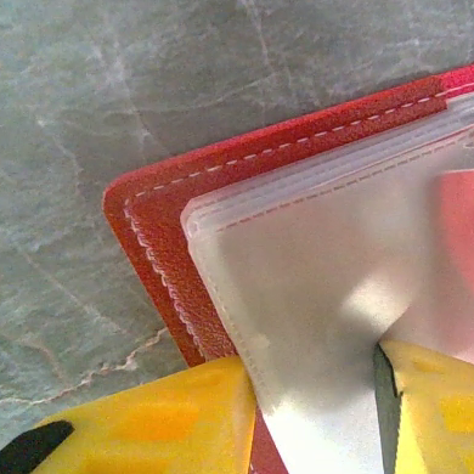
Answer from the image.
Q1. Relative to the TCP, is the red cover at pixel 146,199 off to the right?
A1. No.

